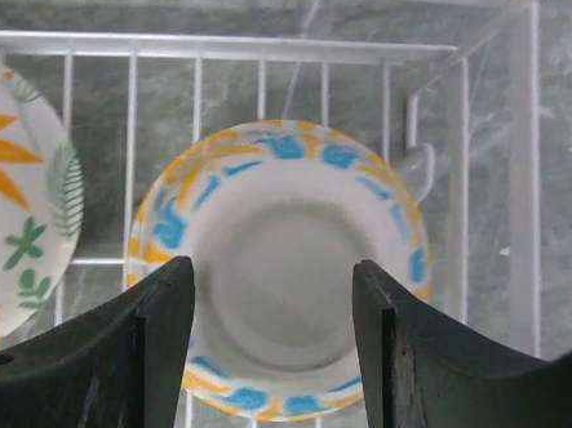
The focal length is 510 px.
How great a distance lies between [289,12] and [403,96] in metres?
0.073

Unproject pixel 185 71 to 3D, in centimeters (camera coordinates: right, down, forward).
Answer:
(-5.0, -7.1, 25.3)

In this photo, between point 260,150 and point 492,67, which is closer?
point 260,150

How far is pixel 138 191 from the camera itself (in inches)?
9.83

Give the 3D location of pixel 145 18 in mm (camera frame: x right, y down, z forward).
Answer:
(-70, -98, 252)

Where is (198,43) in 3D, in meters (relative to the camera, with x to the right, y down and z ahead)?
(-0.035, -0.068, 0.200)

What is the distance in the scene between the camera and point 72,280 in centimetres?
24.5

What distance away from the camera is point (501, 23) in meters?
0.165

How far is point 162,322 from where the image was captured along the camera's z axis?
116 mm

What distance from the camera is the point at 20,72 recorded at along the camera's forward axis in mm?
247

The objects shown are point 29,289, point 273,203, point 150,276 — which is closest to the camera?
point 150,276

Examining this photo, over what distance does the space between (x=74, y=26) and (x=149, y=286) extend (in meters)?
0.185

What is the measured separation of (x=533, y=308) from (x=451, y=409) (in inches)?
4.58

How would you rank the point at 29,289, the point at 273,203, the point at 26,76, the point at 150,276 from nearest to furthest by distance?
the point at 150,276, the point at 273,203, the point at 29,289, the point at 26,76

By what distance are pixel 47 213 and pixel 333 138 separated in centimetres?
10.7

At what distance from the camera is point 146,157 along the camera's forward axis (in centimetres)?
25.0

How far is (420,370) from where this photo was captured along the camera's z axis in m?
0.075

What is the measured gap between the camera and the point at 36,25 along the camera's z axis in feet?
0.811

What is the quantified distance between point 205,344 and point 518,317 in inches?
3.98

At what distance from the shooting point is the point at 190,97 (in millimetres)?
253

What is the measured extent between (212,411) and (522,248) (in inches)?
6.51

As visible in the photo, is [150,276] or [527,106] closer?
[150,276]

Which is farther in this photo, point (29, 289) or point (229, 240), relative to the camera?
point (29, 289)
